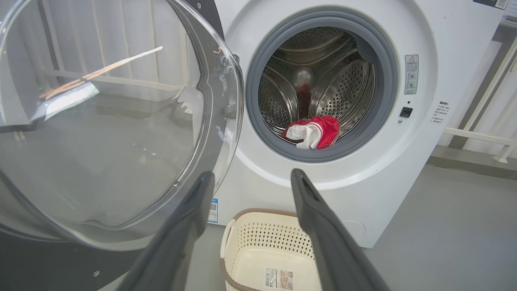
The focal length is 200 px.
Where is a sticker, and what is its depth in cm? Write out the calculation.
Pixel: (412, 59)
Edge pixels: (411, 55), (411, 94)
Apparent size = 94 - 55 = 39 px
Physical size ≈ 7.6 cm
Depth = focal length · physical size / apparent size = 200 · 7.6 / 39 = 39.0 cm
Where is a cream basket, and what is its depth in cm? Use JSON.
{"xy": [266, 245], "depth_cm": 57.3}
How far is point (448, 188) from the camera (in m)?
0.919
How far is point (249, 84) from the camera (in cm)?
40.7
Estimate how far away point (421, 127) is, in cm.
40.5
